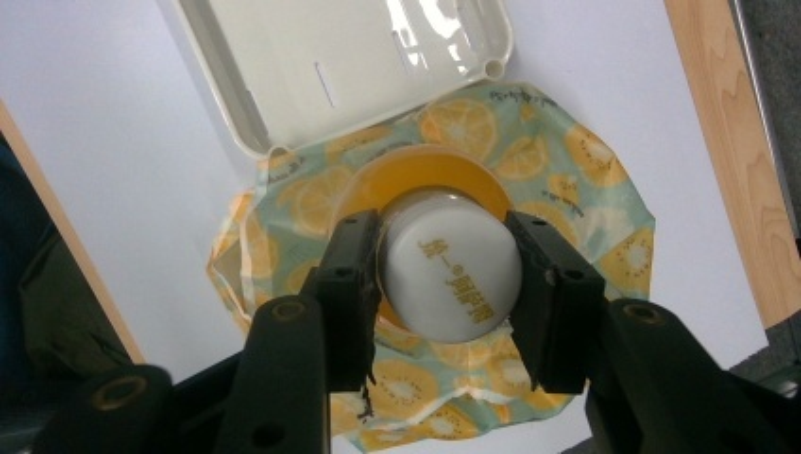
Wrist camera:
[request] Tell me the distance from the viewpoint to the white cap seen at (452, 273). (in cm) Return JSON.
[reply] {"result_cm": 8.8}
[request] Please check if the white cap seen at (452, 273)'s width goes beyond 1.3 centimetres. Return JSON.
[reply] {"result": true}
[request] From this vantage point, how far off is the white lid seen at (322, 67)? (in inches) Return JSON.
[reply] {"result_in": 12.0}
